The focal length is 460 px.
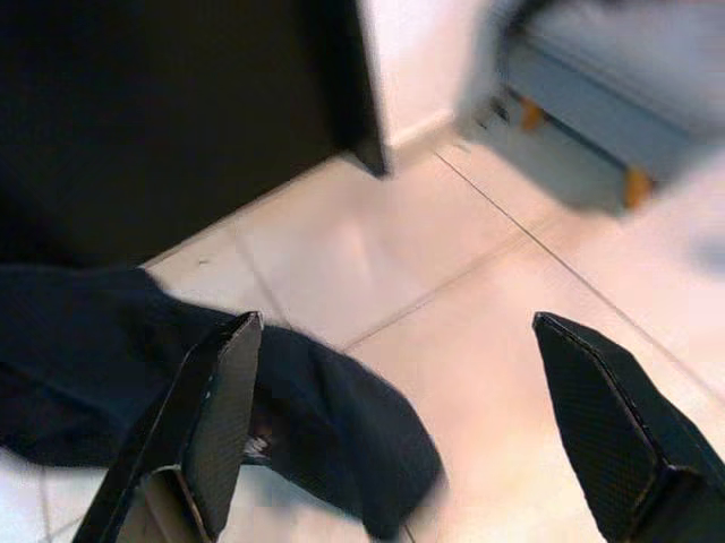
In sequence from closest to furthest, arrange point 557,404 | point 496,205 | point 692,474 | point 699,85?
point 692,474, point 557,404, point 699,85, point 496,205

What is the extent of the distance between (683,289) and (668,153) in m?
0.249

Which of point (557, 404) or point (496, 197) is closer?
point (557, 404)

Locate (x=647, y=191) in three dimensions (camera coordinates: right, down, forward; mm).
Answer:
(571, -145, 908)

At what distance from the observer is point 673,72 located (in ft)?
2.485

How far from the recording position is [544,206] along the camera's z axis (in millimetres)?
953

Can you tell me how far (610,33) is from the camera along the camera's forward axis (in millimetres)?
782

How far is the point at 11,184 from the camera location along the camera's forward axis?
0.809m

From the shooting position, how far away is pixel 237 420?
0.300 feet

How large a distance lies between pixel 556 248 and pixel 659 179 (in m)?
0.227

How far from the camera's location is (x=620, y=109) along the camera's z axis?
825mm

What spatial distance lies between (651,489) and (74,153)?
986 millimetres

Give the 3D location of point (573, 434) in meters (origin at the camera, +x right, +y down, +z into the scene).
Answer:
(0.043, 0.035, 0.092)

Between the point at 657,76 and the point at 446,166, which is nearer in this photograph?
the point at 657,76

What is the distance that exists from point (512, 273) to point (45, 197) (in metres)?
0.913

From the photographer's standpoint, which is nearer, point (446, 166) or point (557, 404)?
point (557, 404)

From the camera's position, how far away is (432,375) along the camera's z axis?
32.73 inches

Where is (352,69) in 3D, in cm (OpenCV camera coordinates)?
(-2.3, -38.9, 90.5)

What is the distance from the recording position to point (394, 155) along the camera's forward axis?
1079 mm

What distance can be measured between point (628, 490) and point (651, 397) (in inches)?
0.63

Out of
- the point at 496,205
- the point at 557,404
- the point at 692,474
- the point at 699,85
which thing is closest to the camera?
the point at 692,474

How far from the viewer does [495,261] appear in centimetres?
91.9

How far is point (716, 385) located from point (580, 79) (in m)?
0.584
